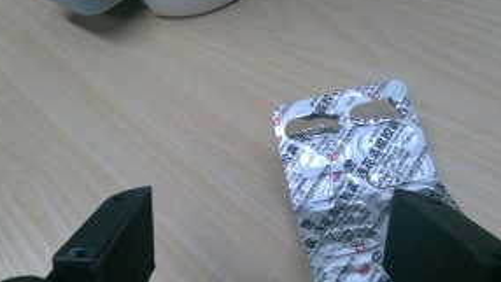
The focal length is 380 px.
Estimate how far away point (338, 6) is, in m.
0.219
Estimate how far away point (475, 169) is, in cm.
15.4
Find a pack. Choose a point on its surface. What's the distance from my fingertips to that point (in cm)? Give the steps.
Where the fingertips would meet: pixel (262, 206), depth ≈ 11.2 cm
Pack: pixel (351, 184), depth ≈ 14.7 cm
Forward = object depth − fingertip depth = 14.7 − 11.2 = 3.5 cm
Right of the fingertips ≈ 3.7 cm
Down from the fingertips ≈ -0.6 cm
Distance = √(forward² + right² + down²) = √(3.5² + 3.7² + (-0.6)²) = 5.1 cm
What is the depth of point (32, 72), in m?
0.232
